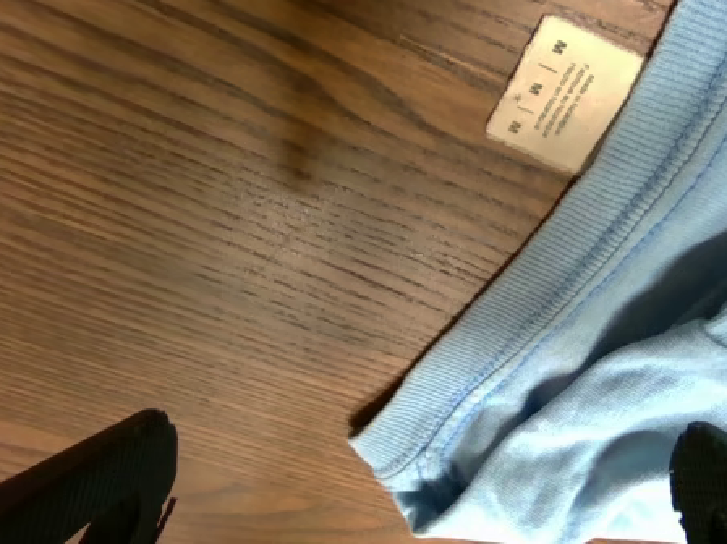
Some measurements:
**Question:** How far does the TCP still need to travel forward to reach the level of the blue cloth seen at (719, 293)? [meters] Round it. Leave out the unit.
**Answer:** 0.04

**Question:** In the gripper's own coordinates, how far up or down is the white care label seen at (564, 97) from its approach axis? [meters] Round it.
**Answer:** up 0.05

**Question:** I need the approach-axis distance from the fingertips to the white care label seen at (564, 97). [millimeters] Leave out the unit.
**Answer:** 40

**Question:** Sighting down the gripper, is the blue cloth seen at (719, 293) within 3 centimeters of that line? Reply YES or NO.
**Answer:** NO

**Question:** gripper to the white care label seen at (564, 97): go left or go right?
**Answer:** right

